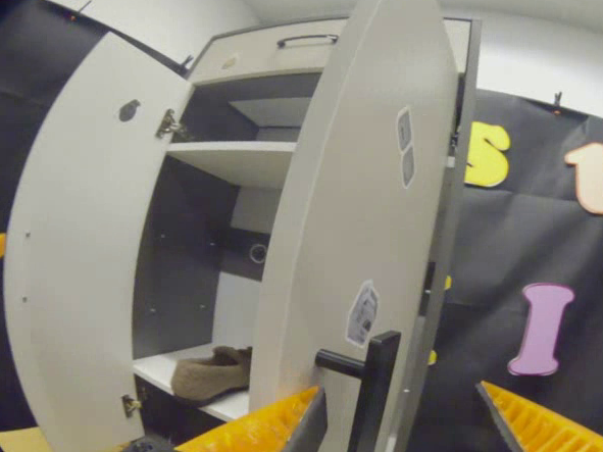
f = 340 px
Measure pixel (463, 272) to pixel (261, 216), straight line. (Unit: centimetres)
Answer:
51.2 centimetres
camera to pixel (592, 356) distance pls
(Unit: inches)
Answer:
20.4 inches
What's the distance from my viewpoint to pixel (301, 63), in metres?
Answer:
0.457 metres
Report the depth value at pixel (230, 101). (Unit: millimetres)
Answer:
626 millimetres
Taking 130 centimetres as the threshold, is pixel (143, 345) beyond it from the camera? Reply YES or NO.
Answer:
NO
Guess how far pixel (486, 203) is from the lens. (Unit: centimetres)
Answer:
73.6 centimetres
